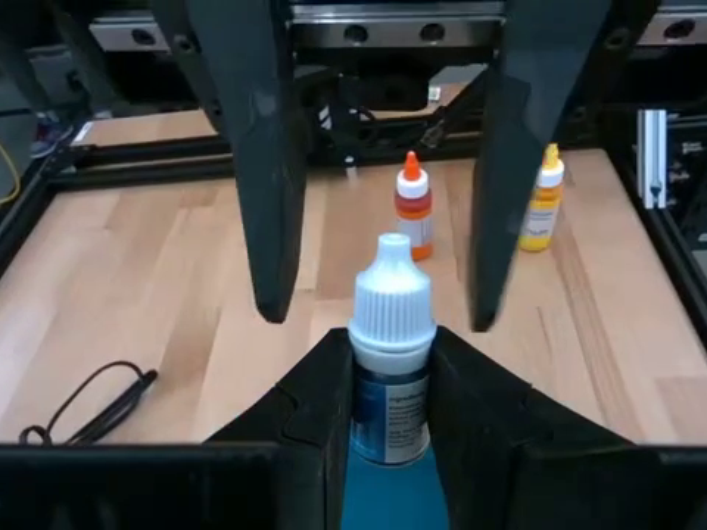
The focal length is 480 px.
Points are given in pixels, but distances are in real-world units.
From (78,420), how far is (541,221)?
455 mm

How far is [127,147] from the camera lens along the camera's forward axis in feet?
2.244

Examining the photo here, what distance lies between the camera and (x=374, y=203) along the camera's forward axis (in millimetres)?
554

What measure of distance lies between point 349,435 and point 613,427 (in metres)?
0.328

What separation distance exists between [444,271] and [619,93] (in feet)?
1.105

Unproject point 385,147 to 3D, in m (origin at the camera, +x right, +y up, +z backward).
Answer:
(0.039, 0.145, -0.594)

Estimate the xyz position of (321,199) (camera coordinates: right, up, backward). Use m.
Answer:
(-0.038, 0.078, -0.572)

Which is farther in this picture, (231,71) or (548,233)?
(548,233)

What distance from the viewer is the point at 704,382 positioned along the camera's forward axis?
0.367 m

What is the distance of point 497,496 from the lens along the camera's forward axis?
69mm

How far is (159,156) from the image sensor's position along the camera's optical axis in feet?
2.182

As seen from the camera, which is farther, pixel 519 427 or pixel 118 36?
pixel 118 36

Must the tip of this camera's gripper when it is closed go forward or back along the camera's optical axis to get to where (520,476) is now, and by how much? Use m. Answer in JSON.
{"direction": "back", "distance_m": 0.047}

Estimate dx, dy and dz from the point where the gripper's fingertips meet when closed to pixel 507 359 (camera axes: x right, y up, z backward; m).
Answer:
(0.121, -0.060, -0.292)

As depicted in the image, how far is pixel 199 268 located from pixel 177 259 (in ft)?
0.112

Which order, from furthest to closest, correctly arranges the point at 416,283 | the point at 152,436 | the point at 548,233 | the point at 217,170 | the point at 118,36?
the point at 217,170, the point at 548,233, the point at 152,436, the point at 118,36, the point at 416,283

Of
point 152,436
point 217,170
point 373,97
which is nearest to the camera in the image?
point 373,97

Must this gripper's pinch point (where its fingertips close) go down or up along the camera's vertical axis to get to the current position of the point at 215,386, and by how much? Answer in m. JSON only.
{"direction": "down", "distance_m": 0.088}

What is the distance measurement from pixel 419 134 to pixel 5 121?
3.237 meters

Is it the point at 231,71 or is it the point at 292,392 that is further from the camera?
the point at 231,71

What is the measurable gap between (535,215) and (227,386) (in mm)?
319

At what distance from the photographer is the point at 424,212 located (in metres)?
0.443

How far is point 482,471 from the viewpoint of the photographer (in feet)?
0.245

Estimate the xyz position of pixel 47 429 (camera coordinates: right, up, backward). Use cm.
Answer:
(-26.7, -14.3, -40.7)

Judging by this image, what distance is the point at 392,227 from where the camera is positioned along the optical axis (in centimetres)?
52.4

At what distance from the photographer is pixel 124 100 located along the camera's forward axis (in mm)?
147

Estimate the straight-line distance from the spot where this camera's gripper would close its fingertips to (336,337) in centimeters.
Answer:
1.7
